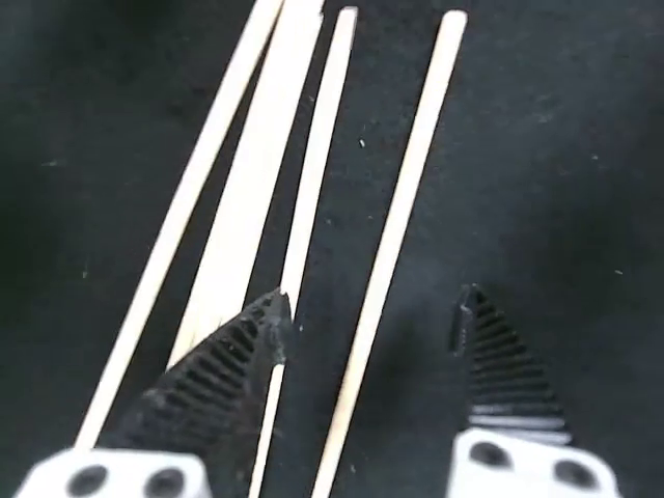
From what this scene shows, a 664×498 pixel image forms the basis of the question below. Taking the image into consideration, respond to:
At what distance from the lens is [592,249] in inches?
5.75

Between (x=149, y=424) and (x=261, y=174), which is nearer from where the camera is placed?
(x=149, y=424)

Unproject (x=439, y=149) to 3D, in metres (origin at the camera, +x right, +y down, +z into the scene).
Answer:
(0.032, -0.026, 0.133)

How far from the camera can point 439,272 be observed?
0.14 m

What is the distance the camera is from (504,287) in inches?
5.82

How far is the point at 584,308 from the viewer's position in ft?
0.50

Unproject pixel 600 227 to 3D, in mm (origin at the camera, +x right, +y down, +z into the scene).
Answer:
(83, -4, 144)

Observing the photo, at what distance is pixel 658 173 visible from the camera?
0.14 metres

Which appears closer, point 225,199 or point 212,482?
point 212,482

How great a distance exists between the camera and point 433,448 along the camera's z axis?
0.17 metres

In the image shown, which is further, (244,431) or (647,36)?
(647,36)

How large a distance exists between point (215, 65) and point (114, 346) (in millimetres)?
89

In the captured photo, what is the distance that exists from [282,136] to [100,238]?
0.197ft

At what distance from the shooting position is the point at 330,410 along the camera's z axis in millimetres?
159

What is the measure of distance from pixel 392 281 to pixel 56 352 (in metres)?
0.11

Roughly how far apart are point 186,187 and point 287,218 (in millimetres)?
30

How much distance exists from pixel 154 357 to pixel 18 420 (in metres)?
0.05

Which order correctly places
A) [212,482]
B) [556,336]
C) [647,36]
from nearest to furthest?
[212,482], [647,36], [556,336]

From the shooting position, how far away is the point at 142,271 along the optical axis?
0.456 ft

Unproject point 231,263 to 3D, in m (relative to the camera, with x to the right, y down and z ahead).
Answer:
(-0.028, 0.006, 0.139)

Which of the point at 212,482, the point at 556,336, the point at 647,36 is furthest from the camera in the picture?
the point at 556,336

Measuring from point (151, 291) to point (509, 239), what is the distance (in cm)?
10.8

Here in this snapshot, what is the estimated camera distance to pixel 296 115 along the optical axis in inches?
4.99
